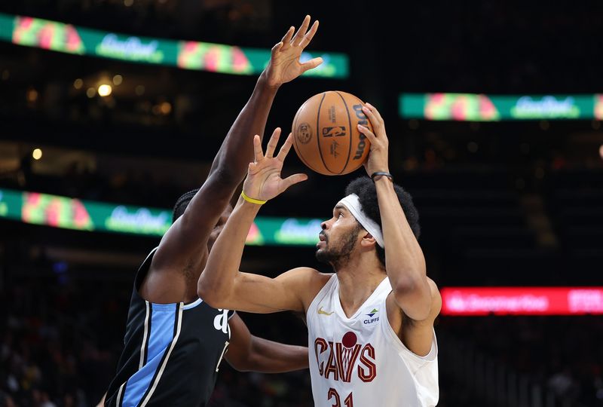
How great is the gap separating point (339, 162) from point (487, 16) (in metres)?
30.2

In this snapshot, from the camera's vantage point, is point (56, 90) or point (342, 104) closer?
point (342, 104)

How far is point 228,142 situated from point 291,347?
1.50 meters

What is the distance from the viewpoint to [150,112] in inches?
1128

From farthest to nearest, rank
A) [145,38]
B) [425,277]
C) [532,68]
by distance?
[532,68]
[145,38]
[425,277]

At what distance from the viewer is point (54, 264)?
23.9m

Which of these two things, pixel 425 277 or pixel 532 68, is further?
pixel 532 68

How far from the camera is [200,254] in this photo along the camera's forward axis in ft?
13.9

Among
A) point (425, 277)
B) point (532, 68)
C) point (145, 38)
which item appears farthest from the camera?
point (532, 68)

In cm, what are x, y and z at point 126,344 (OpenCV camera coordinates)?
(-87, 69, 421)

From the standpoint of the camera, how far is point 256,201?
3.89 metres

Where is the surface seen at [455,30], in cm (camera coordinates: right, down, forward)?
(579, -650, 3200)

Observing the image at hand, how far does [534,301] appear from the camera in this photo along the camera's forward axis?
80.7ft

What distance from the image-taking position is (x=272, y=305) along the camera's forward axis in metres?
4.21

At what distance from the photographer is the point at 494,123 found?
102 feet

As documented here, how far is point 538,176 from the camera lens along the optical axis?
3052 cm

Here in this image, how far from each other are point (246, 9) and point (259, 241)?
10058 millimetres

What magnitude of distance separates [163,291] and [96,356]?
34.2 ft

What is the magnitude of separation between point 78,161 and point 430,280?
81.2ft

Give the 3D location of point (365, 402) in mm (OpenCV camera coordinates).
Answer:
(288, 888, 3809)

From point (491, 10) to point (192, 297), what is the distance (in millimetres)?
30822

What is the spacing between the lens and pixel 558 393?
18062mm
